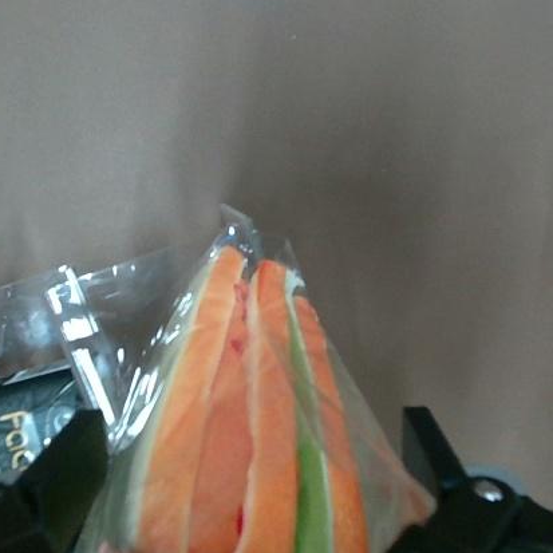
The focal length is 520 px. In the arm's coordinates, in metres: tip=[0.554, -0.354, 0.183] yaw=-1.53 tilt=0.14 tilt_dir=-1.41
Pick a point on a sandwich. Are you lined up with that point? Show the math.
Sandwich: at (260, 451)
Spot straight below the gripper: (258, 413)
Error right in the image: about -0.001 m
Error up in the image: about -0.002 m
Image right, in the arm's axes = (cos(yaw), sin(yaw)) = (cos(-1.53), sin(-1.53)) = (0.041, -0.999)
Image up, in the arm's axes = (-sin(yaw), cos(yaw)) = (0.999, 0.041)
Move = error right * image right + error up * image up = -0.001 * (0.041, -0.999) + (-0.002) * (0.999, 0.041) = (-0.002, 0.001) m
Goal = tip + move = (0.554, -0.354) + (-0.002, 0.001) = (0.552, -0.353) m
Length of the move = sqrt((-0.002)^2 + 0.001^2) = 0.002 m
Lined up (within 0.02 m)? 0.002 < 0.02, so yes
